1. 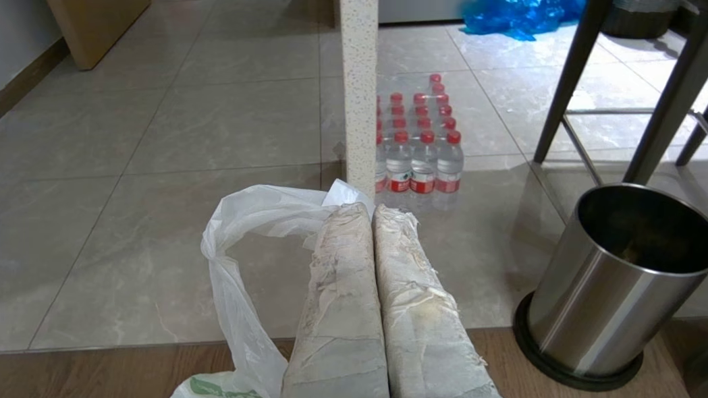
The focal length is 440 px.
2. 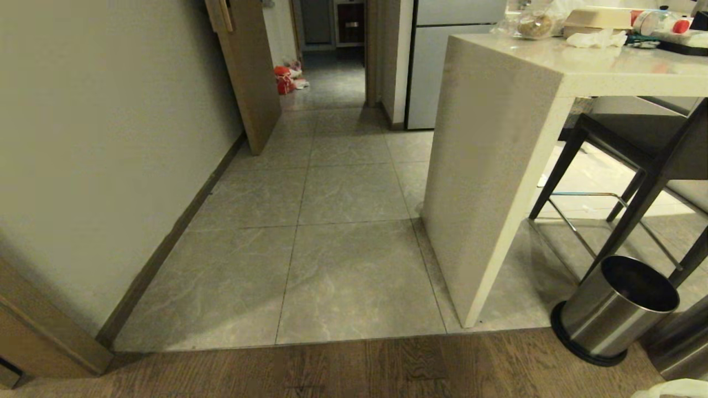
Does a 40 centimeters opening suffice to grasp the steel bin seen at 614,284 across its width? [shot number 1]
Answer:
Yes
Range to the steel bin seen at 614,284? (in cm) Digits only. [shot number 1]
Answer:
62.7
